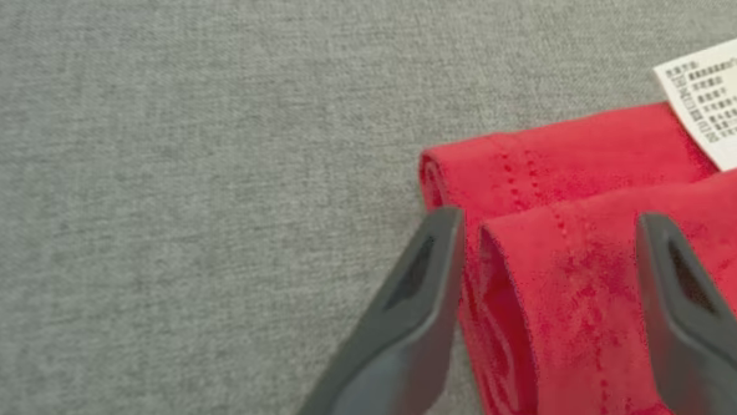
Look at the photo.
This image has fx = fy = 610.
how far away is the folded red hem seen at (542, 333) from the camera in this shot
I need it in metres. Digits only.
0.097
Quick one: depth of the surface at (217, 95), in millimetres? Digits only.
150
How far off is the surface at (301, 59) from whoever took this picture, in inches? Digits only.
6.1
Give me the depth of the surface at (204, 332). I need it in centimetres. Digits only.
12.2
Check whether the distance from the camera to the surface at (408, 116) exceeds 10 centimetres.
yes
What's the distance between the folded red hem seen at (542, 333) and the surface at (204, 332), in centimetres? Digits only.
6.3
